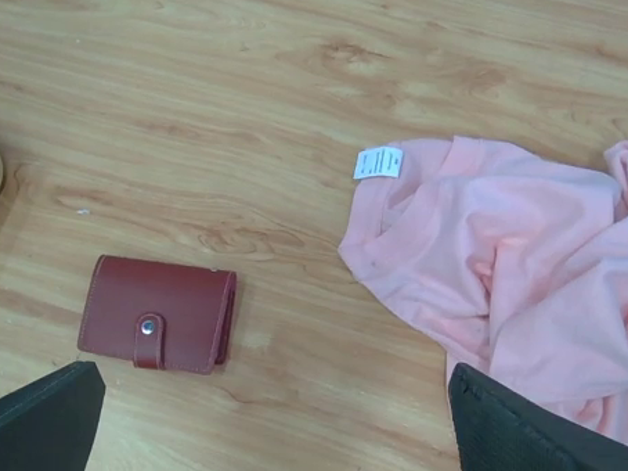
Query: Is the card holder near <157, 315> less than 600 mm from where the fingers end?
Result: yep
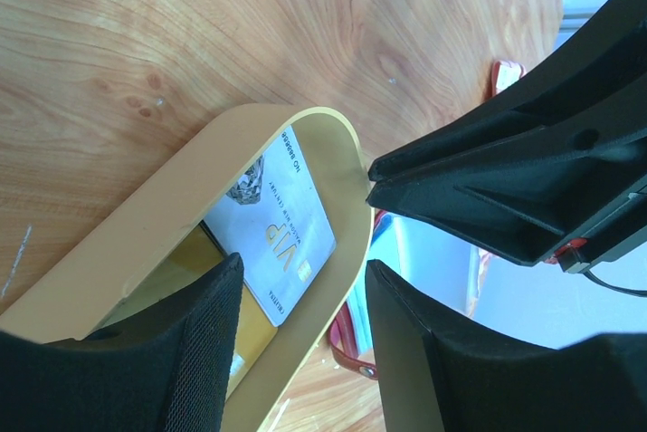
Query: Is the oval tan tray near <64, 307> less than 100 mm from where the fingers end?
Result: yep
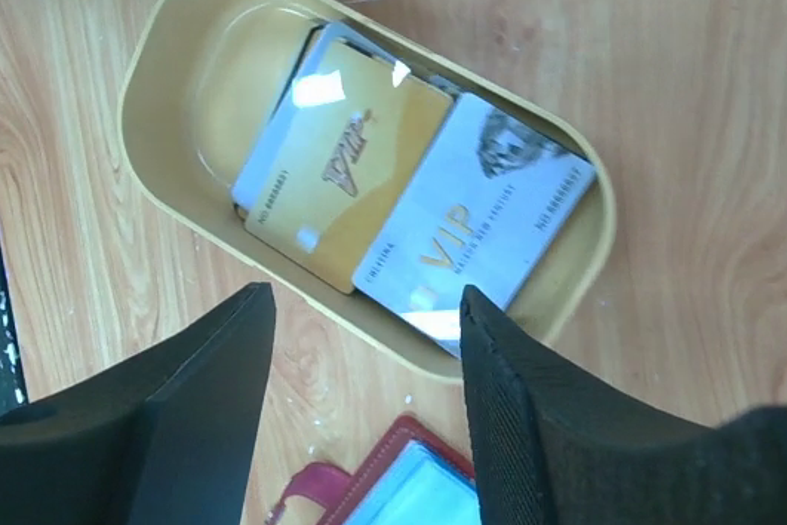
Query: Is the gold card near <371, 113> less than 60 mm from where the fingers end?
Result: nope
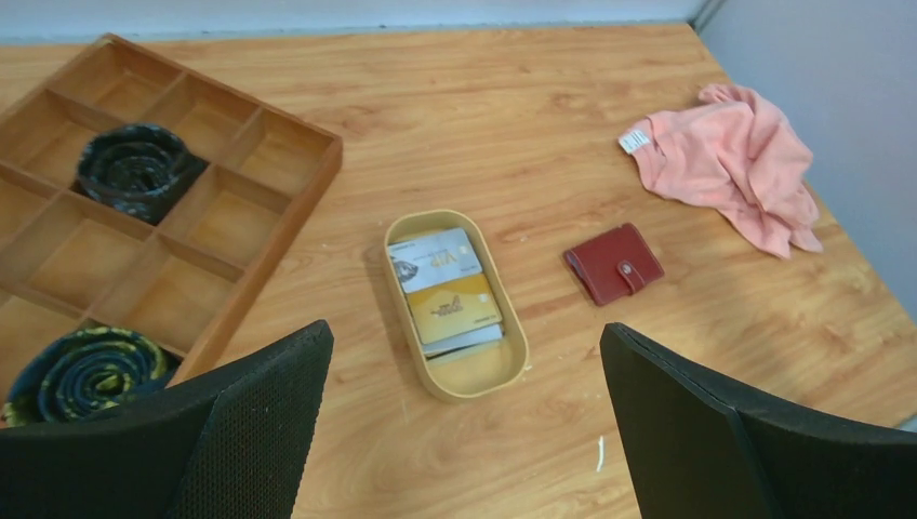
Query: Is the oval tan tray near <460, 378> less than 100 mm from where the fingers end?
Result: nope
